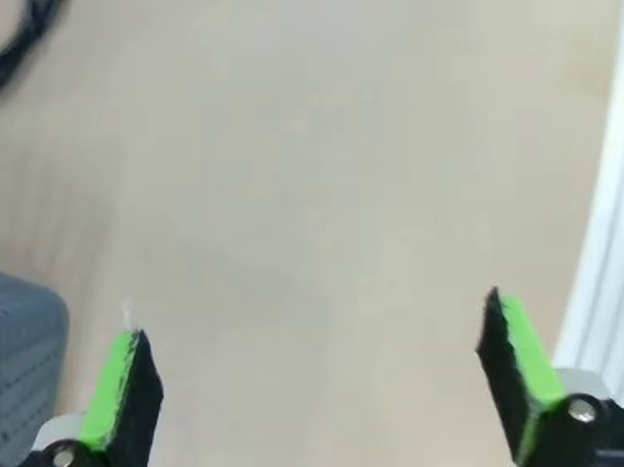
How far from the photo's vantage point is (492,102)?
0.354 meters

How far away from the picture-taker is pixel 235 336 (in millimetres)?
352

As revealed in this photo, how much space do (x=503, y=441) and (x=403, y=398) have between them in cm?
7.8

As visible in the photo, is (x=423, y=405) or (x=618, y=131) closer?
(x=423, y=405)

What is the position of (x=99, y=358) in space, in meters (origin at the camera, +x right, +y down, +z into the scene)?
(-0.131, 0.079, 0.349)

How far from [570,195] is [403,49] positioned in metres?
0.141

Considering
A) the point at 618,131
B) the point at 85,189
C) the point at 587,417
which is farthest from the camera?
the point at 618,131

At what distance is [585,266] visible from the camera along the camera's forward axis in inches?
19.85

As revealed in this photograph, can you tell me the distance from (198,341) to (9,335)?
126mm

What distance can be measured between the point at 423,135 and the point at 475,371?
5.88 inches

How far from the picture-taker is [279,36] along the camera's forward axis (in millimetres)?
346

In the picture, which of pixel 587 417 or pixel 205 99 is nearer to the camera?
pixel 587 417

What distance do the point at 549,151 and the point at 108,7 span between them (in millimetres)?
294

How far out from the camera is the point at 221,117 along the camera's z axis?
1.138 feet

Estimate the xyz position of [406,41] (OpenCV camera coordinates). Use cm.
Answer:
(6.1, -11.6, 35.0)

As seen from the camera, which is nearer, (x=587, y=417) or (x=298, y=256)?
(x=587, y=417)

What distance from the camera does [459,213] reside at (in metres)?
0.355

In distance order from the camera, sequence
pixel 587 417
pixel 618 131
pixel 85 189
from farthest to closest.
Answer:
1. pixel 618 131
2. pixel 85 189
3. pixel 587 417

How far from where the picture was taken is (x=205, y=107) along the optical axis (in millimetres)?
346

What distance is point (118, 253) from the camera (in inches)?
13.67

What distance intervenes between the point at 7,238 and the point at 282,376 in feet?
0.638

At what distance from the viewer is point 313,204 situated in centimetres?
35.1

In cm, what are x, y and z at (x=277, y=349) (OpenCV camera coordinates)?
(-2.0, 7.0, 35.3)
